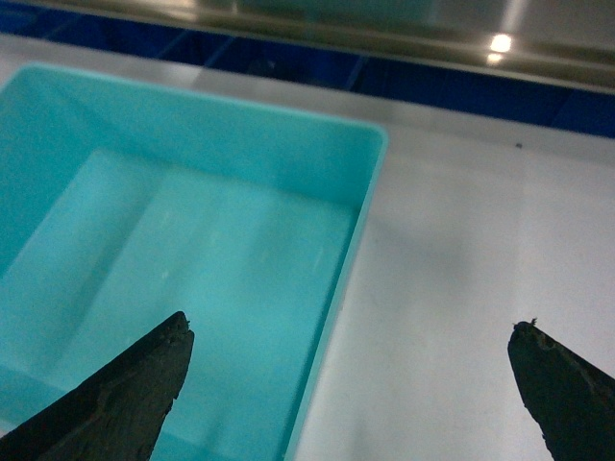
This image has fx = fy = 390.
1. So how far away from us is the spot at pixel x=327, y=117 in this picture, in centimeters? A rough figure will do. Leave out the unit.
27
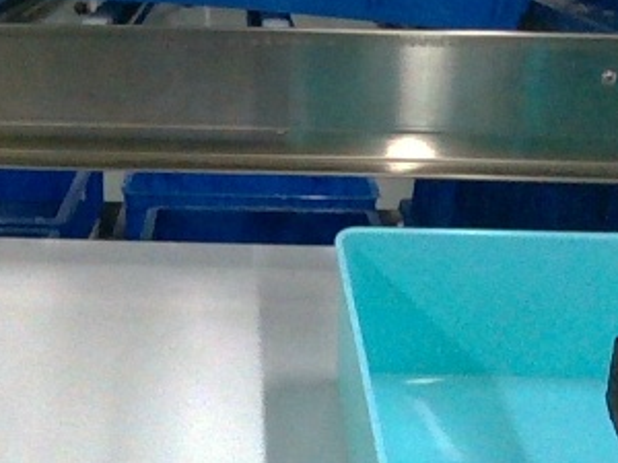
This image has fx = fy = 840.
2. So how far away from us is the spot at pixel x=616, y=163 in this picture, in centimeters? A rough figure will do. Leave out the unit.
58
